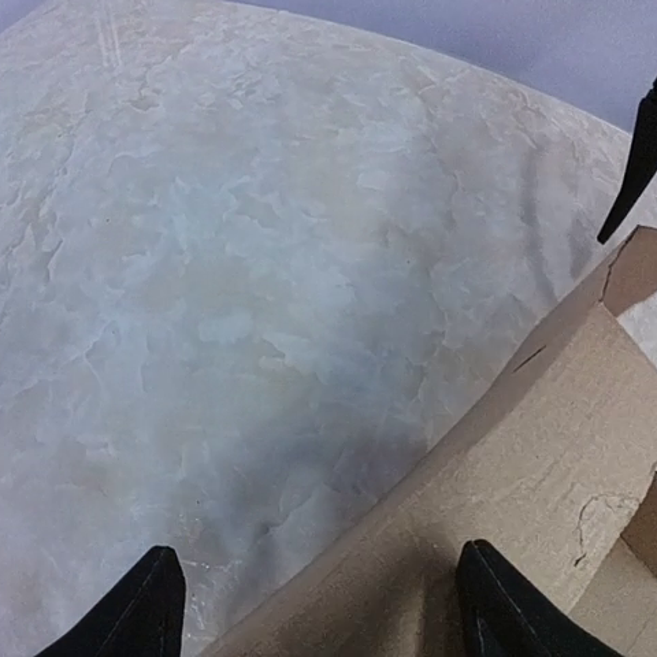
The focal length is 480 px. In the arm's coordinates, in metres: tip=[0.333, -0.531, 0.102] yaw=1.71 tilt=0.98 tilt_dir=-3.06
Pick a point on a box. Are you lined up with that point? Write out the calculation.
Box: at (546, 468)
Where the gripper would land if lowered vertically: (317, 568)
Offset right in the picture: about 0.056 m
Offset up in the picture: about 0.019 m
Picture right, in the arm's axes = (cos(yaw), sin(yaw)) = (cos(1.71), sin(1.71)) = (-0.139, 0.990)
Picture up, in the arm's axes = (-sin(yaw), cos(yaw)) = (-0.990, -0.139)
Move = offset right * picture right + offset up * picture up = 0.056 * (-0.139, 0.990) + 0.019 * (-0.990, -0.139) = (-0.027, 0.053) m
New position = tip + move = (0.333, -0.531) + (-0.027, 0.053) = (0.306, -0.478) m
Length of the move = sqrt((-0.027)^2 + 0.053^2) = 0.059 m
Lined up (within 0.02 m)? 0.059 >= 0.02, so no
